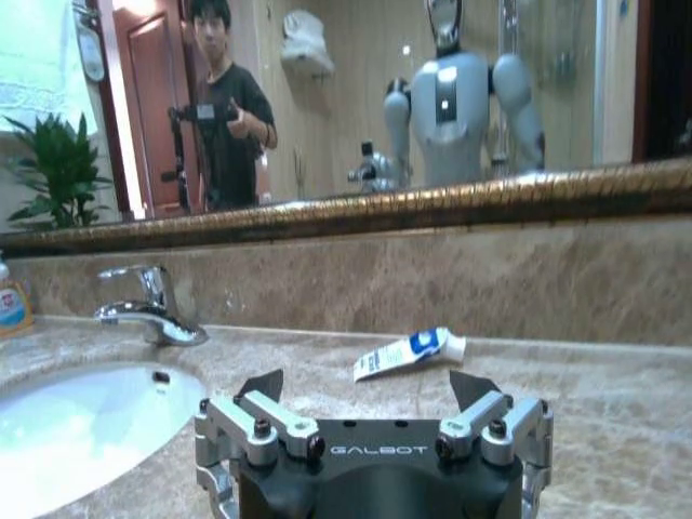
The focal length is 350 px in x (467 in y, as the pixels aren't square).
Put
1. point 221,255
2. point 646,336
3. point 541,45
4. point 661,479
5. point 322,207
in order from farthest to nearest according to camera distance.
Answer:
point 541,45 > point 221,255 > point 322,207 > point 646,336 > point 661,479

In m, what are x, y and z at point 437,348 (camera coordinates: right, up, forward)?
(0.116, -0.081, 0.462)

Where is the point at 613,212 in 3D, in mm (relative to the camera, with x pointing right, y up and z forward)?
(333, 51, 438)

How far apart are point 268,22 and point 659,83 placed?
215.2 cm

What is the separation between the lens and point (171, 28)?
2.100 metres

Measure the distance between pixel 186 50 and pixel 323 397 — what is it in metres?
2.215

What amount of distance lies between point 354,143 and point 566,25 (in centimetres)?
142.8

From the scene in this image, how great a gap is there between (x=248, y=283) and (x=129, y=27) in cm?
227.8

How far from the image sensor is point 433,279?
0.535 m

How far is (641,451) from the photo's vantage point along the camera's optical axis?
30.3 cm

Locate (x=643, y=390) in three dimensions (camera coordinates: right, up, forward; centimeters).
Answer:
(31.2, -9.9, 36.8)

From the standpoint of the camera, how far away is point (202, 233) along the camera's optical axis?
2.303 feet

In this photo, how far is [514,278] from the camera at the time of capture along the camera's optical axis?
49.1 centimetres

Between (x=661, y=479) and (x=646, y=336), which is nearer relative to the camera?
(x=661, y=479)

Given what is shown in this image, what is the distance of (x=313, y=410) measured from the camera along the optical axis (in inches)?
16.57

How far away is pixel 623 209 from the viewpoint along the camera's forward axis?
43.3 centimetres

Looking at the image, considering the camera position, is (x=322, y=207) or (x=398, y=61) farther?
(x=398, y=61)

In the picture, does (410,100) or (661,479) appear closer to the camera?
(661,479)

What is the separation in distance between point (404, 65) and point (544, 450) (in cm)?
261.3

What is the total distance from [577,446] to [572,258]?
0.212 meters

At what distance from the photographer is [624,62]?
1.365 metres

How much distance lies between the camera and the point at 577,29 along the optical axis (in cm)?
210.6

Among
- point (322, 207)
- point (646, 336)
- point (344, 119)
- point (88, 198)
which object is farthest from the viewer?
point (344, 119)
